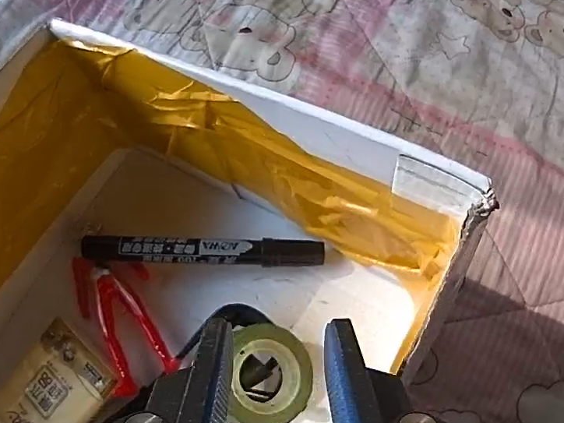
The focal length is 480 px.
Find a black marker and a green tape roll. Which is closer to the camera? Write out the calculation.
Black marker: pixel (203, 248), depth: about 25.4 cm
Green tape roll: pixel (271, 379), depth: about 21.3 cm
Compare the depths: 21.3 < 25.4
Closer to the camera: green tape roll
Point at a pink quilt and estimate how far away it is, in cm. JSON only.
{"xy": [549, 99], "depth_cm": 29.0}
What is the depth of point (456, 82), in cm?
30.8
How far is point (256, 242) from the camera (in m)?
0.259
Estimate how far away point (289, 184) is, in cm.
22.7
